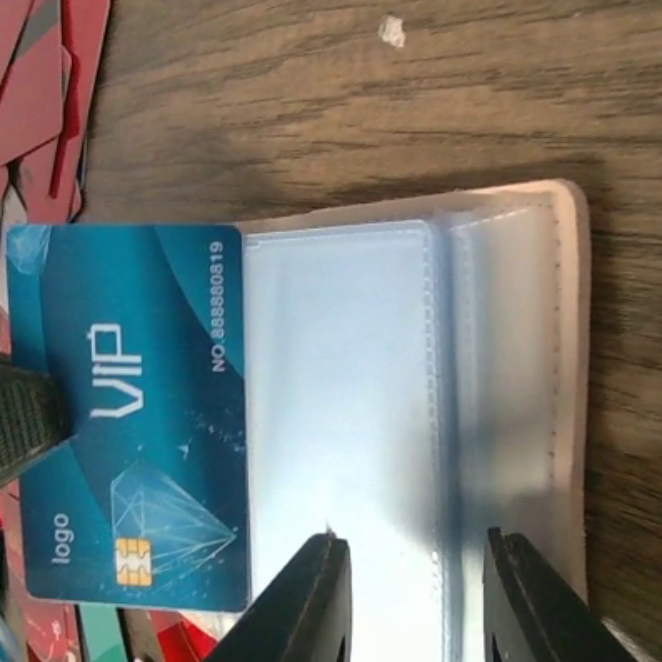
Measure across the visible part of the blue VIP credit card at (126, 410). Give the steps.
Actual size ≈ 8.3 cm
Endpoints: (122, 228), (132, 606)
Size in pixels = √((132 − 122)² + (606 − 228)²) = 378 px
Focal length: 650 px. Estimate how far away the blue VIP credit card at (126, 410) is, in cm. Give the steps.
Depth = focal length × actual size / size in pixels = 650 × 8.3 / 378 = 14.3 cm
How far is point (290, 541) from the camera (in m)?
0.131
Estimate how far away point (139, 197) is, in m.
0.192
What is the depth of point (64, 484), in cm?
14.4
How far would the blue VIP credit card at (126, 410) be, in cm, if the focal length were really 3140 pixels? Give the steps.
Depth = focal length × actual size / size in pixels = 3140 × 8.3 / 378 = 68.9 cm
